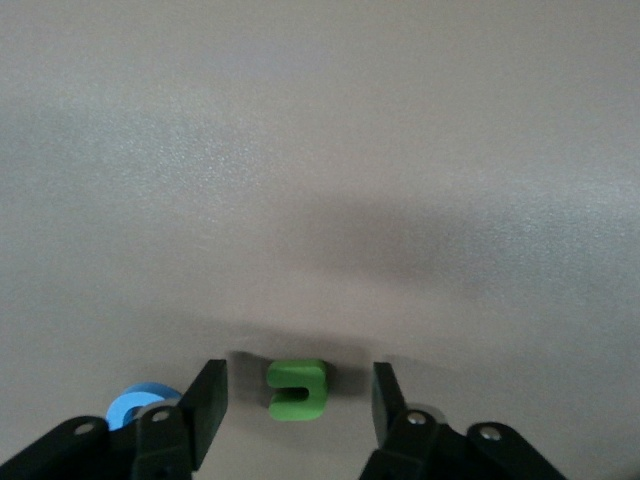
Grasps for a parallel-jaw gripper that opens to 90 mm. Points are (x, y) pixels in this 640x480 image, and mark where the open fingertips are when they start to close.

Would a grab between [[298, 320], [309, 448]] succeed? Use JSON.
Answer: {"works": true}

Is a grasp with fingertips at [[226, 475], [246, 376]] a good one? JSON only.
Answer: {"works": false, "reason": "misses"}

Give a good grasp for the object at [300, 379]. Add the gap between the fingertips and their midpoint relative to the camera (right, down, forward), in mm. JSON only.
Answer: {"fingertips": [[244, 387], [355, 385]], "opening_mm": 46, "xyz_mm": [-10, 59, 161]}

